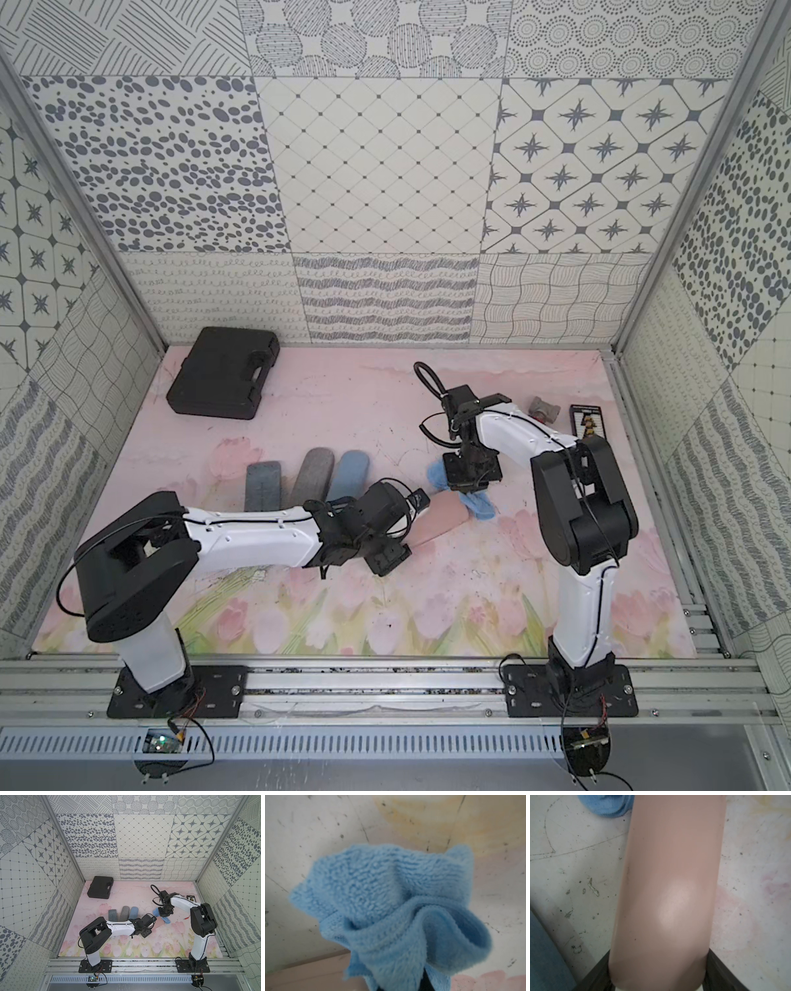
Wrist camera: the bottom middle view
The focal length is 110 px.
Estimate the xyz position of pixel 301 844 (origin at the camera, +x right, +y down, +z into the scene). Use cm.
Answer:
(-6.8, -3.3, 8.4)

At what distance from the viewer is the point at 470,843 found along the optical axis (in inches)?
2.79

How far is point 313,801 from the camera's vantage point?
7.2cm

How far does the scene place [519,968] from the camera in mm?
116

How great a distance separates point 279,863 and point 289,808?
4.1cm

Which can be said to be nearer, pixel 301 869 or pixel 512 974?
pixel 301 869

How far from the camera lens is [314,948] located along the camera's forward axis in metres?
0.132

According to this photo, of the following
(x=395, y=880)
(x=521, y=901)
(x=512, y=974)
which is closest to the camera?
(x=395, y=880)

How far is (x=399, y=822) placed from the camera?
0.071 meters

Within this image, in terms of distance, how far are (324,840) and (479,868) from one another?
0.375 ft

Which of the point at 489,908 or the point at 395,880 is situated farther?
the point at 489,908

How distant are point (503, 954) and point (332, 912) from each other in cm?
16.7

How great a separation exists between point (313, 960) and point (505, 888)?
21.2 centimetres

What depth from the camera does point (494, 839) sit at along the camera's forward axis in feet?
0.225

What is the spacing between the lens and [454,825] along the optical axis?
68 millimetres

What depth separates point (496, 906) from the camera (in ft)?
0.288

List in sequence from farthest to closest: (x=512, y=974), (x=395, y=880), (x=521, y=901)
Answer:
(x=512, y=974) > (x=521, y=901) > (x=395, y=880)

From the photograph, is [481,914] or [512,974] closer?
[481,914]

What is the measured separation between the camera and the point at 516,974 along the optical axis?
0.395 feet

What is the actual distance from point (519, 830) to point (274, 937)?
0.237m

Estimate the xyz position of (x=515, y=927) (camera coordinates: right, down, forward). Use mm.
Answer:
(112, 30, 95)

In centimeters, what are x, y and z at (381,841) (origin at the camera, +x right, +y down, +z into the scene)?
(-1.0, -3.3, 7.7)

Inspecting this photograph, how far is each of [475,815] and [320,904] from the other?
110mm
